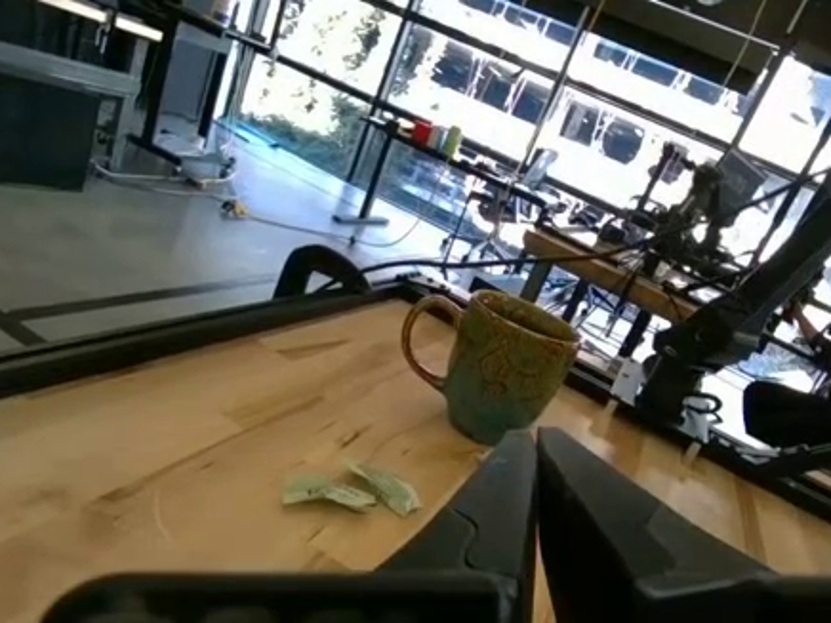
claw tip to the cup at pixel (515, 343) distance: 0.390 m.
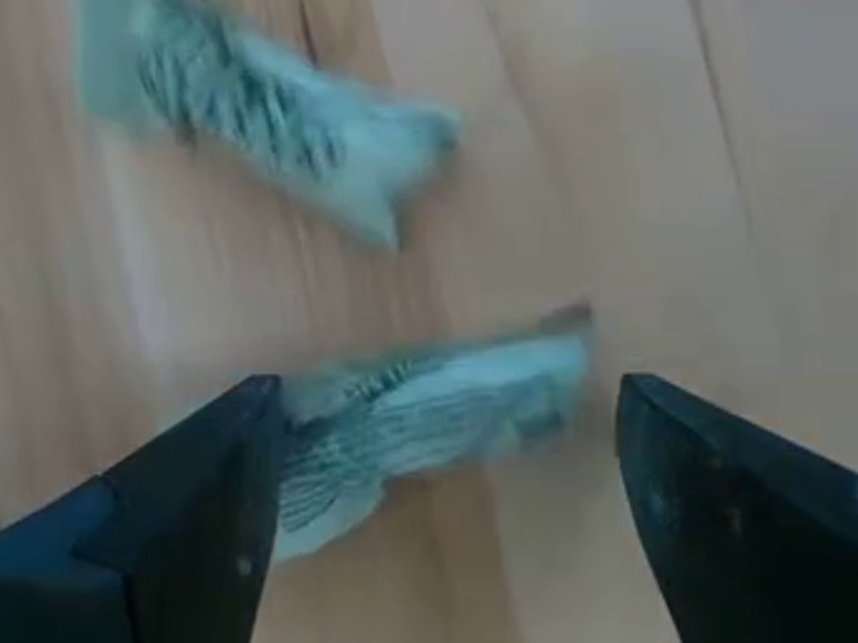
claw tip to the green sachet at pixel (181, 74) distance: 0.059 m.
